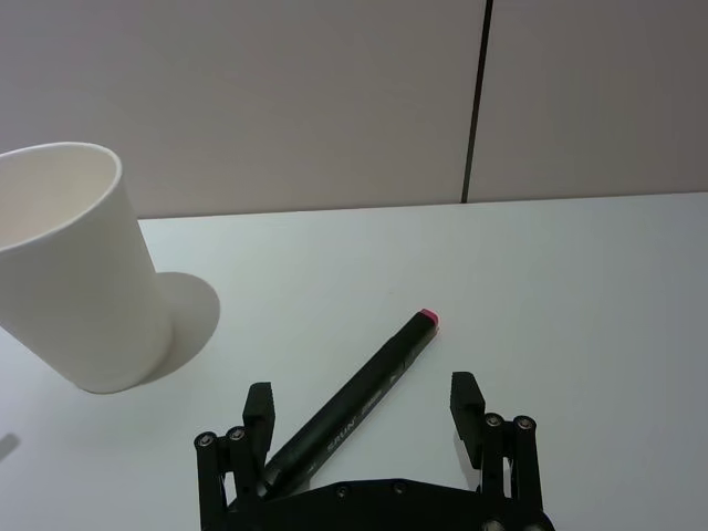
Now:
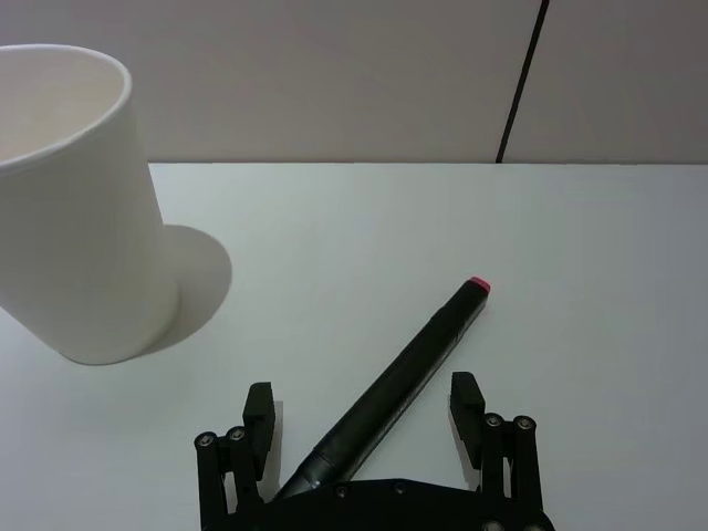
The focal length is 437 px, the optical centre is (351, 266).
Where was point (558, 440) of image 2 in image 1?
hidden
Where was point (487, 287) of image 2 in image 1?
[435, 318]
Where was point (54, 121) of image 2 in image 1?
[67, 195]
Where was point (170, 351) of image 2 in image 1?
[164, 379]
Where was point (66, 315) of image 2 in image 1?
[75, 352]
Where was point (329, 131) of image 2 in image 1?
[306, 181]
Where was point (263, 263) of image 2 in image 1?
[246, 301]
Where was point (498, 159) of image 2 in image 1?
[463, 199]
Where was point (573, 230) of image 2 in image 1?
[525, 262]
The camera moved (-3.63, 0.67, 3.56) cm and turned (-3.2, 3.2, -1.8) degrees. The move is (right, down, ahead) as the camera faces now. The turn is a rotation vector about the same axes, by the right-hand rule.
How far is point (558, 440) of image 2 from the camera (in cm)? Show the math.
In image 1: hidden, so can't triangulate
Estimated depth ≈ 19.0 cm
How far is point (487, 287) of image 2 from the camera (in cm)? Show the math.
In image 1: (435, 318)
Lens distortion: small
With the camera's turn undone = (435, 318) rotated by (3.2, -3.2, 1.8) degrees = (408, 295)
Disparity in x = 408 − 487 = -79 px
Pixels from centre = 408 − 351 = 57 px
Depth = (focal length × move right − pixels from centre × move ahead) ÷ disparity = (437 × (-3.63) − 57 × 3.56) ÷ (-79) = (-1586.31 − 202.92) ÷ (-79) = -1789.23 ÷ (-79) = 22.6 cm
